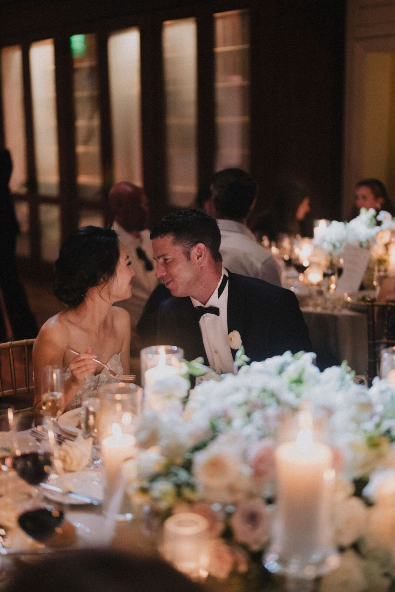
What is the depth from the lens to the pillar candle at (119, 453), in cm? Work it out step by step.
Opposite edges: (135, 437), (106, 483)
True size parallel to the image plane ~ 10.4 cm
Size in the image = sqrt((135 - 106)**2 + (483 - 437)**2) = 54 px
Focal length ~ 650 px
Depth = focal length * true size / size in the image = 650 * 10.4 / 54 = 125.2 cm
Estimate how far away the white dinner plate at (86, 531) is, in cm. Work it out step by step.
Opposite edges: (65, 518), (104, 518)
True size parallel to the image plane ~ 7.7 cm
Size in the image = 104 - 65 = 39 px
Depth = focal length * true size / size in the image = 650 * 7.7 / 39 = 128.3 cm
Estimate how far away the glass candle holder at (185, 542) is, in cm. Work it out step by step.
Opposite edges: (190, 512), (190, 578)
True size parallel to the image plane ~ 9.8 cm
Size in the image = 578 - 512 = 66 px
Depth = focal length * true size / size in the image = 650 * 9.8 / 66 = 96.5 cm
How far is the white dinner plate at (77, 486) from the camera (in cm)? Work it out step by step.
Opposite edges: (43, 490), (102, 486)
True size parallel to the image plane ~ 13.4 cm
Size in the image = sqrt((102 - 43)**2 + (490 - 486)**2) = 59 px
Depth = focal length * true size / size in the image = 650 * 13.4 / 59 = 147.6 cm
